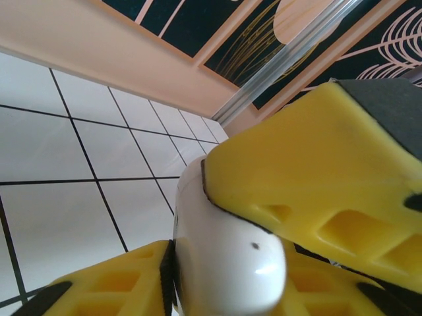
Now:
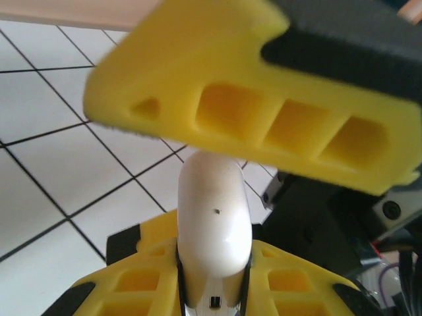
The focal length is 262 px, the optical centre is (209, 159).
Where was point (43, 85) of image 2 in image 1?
[131, 140]
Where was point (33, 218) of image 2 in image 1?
[104, 249]
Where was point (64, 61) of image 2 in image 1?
[149, 126]
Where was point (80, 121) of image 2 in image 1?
[152, 176]
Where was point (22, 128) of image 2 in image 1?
[111, 169]
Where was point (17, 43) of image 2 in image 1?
[121, 106]
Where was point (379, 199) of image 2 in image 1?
out of view
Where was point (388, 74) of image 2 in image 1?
out of view
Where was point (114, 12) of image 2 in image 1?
[189, 98]
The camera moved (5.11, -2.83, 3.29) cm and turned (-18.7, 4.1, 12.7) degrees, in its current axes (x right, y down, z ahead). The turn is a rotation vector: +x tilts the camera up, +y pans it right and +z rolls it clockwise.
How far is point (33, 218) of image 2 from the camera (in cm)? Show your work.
Match in image 1: (104, 249)
Lens distortion: small
With the camera's turn undone = (104, 249) rotated by (18.7, -4.1, -12.7) degrees = (102, 184)
Disparity in x = 102 - 33 = 69 px
Pixels from centre = 102 - 209 = -107 px
Depth = (focal length * move right - pixels from centre * move ahead) / disparity = (262 * 5.11 - (-107) * 3.29) / 69 = (1338.82 - (-352.03)) / 69 = 1690.85 / 69 = 24.5 cm
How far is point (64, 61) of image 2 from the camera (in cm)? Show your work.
Match in image 1: (149, 126)
Lens distortion: small
With the camera's turn undone = (149, 126) rotated by (18.7, -4.1, -12.7) degrees = (106, 50)
Disparity in x = 106 - 64 = 42 px
Pixels from centre = 106 - 209 = -103 px
Depth = (focal length * move right - pixels from centre * move ahead) / disparity = (262 * 5.11 - (-103) * 3.29) / 42 = (1338.82 - (-338.87)) / 42 = 1677.69 / 42 = 39.9 cm
